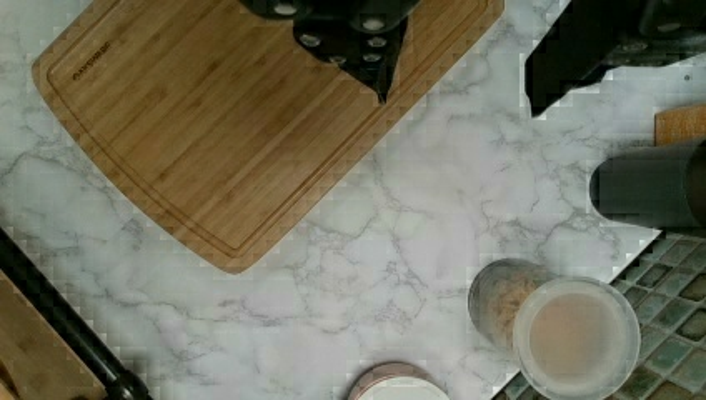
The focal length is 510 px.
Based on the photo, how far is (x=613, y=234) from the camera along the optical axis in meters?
0.56

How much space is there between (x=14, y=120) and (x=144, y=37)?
0.16m

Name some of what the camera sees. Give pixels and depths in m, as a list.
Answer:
- handle (59, 320): 0.438 m

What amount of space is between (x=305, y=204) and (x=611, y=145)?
0.33 metres

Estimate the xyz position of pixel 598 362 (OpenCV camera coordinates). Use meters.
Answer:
(0.189, 0.133, 0.410)

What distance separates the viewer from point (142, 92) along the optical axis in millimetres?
511

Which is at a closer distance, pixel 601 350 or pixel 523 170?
pixel 601 350

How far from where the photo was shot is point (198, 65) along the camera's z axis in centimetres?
51.1

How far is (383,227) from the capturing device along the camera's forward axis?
0.54 metres

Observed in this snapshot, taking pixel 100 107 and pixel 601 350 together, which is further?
pixel 100 107

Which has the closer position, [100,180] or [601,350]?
[601,350]

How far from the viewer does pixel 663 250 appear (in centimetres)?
52.9

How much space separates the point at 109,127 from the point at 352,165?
24.4 cm

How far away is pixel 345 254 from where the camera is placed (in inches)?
21.26

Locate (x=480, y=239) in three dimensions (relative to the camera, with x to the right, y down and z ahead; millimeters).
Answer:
(128, 47, 547)

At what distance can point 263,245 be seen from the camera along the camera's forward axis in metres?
0.52

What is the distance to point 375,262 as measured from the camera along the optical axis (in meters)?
0.54

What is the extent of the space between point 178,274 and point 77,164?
0.498 feet
